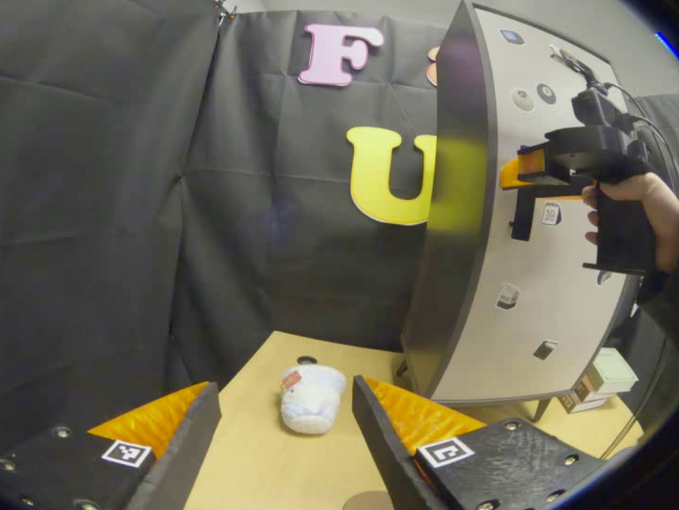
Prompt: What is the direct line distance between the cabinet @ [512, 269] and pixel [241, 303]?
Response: 84.9 cm.

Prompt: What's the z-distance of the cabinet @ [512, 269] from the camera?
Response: 42.4 cm.

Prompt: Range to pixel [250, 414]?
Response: 56.2 cm.

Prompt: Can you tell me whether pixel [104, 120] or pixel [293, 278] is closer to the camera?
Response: Pixel [104, 120].

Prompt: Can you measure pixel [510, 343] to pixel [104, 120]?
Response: 108.5 cm.

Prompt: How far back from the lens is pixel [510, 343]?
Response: 45.3 cm.

